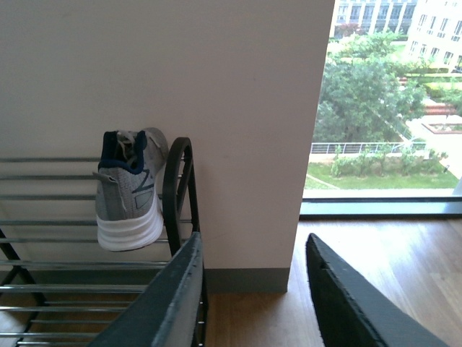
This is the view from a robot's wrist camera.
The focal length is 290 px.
fingertip-to-grey knit sneaker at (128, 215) distance:
10 inches
